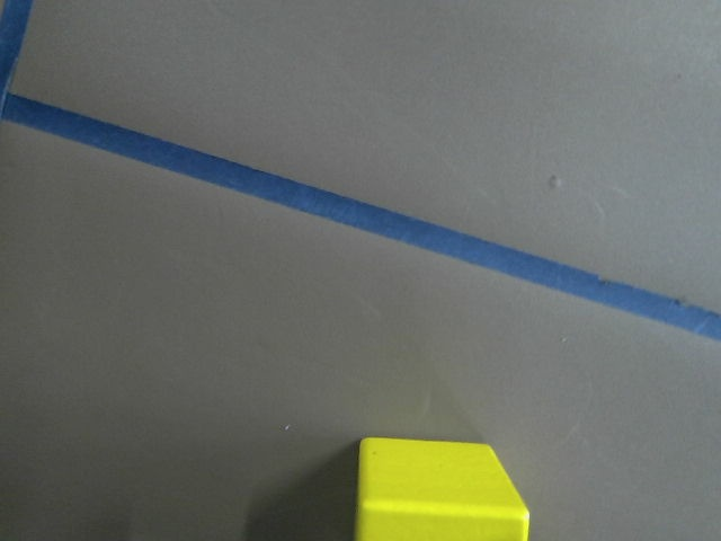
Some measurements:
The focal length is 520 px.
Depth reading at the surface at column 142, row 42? about 19.0cm
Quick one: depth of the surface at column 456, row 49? about 19.1cm
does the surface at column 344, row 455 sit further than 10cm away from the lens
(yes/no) yes
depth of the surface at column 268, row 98 about 19.2cm
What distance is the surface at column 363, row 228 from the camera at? about 19.5cm
